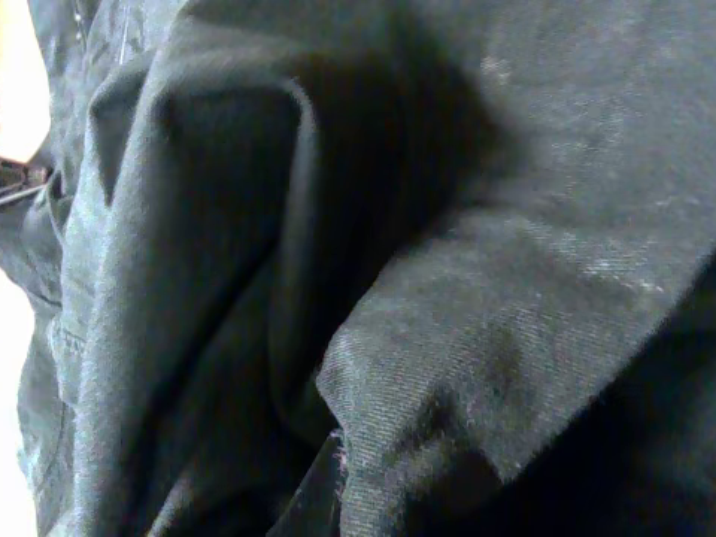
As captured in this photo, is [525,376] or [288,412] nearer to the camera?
[525,376]

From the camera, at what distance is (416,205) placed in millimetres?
108

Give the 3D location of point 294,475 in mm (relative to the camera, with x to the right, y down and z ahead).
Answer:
(-13, 43, 102)

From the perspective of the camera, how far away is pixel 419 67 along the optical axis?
0.366 ft

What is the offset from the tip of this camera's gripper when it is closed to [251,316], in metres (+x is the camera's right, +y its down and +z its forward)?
(-0.026, -0.025, 0.007)

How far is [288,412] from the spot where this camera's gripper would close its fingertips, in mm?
21

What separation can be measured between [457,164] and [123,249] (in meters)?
0.069

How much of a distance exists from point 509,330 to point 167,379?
64 millimetres

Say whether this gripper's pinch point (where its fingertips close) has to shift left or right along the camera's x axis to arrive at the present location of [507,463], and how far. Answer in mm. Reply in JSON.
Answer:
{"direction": "right", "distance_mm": 21}

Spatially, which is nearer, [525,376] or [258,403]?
[525,376]

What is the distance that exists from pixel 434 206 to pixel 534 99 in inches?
1.21

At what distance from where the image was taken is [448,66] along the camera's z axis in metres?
0.109

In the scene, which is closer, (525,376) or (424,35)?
(525,376)

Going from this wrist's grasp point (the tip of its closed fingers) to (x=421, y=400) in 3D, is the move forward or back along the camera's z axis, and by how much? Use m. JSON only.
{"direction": "back", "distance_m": 0.017}

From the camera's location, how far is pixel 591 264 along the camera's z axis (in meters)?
0.083

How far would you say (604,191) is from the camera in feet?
0.288

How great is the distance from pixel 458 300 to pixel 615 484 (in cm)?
5.5

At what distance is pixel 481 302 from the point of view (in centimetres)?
8.6

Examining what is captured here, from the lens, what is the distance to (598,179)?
89 millimetres

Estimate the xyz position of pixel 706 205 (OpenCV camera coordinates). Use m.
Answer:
(0.061, -0.011, 0.082)

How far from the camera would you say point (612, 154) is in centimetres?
8.9

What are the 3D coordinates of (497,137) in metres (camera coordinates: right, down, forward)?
(0.030, -0.028, 0.103)

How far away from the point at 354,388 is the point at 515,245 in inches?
1.57

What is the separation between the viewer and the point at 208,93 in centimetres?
8.8
